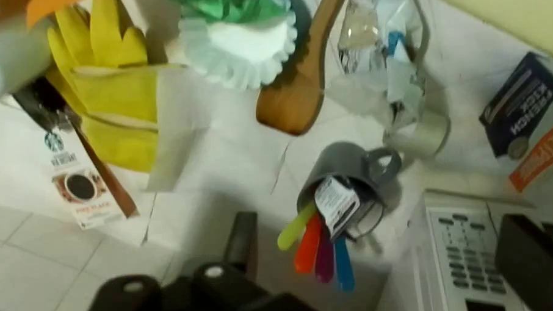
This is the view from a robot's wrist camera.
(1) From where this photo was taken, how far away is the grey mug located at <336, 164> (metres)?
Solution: About 0.468 m.
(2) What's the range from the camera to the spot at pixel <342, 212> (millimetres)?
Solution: Somewhere near 430 mm.
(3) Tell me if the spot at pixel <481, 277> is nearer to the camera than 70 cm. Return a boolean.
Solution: True
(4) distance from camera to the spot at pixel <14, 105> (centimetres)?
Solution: Approximately 57.2 cm.
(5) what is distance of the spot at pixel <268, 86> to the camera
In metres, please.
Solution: 0.495 m.
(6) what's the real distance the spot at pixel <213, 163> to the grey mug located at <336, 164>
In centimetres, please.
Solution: Somewhere around 18.0 cm.
